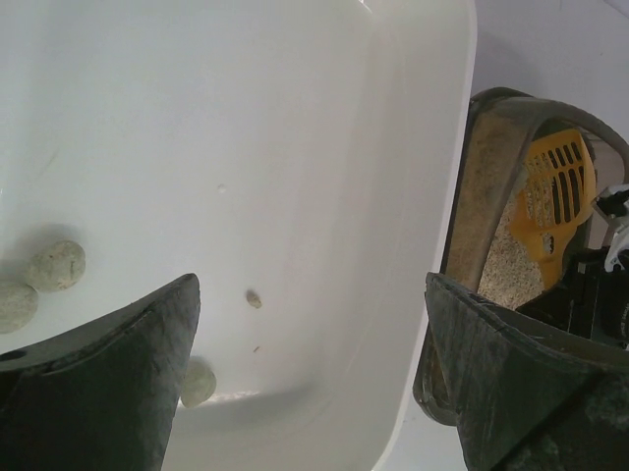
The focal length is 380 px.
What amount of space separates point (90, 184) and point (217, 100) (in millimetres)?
113

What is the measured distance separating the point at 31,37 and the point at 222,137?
0.13 meters

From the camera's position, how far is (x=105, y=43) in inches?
10.24

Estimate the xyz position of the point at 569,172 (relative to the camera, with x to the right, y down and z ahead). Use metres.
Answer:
(0.270, -0.069, 0.405)

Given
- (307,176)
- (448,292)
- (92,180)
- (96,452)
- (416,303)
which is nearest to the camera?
(96,452)

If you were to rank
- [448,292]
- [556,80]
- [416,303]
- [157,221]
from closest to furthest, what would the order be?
[448,292], [157,221], [416,303], [556,80]

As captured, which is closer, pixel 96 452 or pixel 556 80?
pixel 96 452

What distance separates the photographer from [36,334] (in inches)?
10.04

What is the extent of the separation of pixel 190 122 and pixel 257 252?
0.12 meters

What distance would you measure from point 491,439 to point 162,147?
274 millimetres

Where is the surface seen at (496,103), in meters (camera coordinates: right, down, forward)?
(0.172, -0.128, 0.365)

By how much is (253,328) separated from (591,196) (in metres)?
0.37

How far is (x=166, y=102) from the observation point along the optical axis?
283 millimetres

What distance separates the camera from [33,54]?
0.791 ft

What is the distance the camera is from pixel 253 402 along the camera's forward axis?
0.34 m

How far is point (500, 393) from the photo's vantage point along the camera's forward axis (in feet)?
0.29

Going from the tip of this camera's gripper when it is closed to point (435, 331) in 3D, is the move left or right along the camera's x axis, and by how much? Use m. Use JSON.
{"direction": "right", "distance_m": 0.045}

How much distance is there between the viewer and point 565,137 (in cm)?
40.0

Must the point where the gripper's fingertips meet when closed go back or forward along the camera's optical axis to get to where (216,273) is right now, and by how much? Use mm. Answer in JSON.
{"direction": "forward", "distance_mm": 164}

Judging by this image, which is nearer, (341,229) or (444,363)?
(444,363)

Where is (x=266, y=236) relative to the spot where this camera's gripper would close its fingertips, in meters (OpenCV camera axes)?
(-0.042, -0.018, 0.183)

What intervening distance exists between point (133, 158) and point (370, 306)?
0.24 meters

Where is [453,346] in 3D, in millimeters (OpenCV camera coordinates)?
(43, 35, 120)

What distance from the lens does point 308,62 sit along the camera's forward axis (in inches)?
13.23

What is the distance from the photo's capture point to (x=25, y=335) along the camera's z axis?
0.825ft

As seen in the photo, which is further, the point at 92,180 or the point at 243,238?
the point at 243,238

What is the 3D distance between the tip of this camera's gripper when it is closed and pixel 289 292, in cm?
20.3
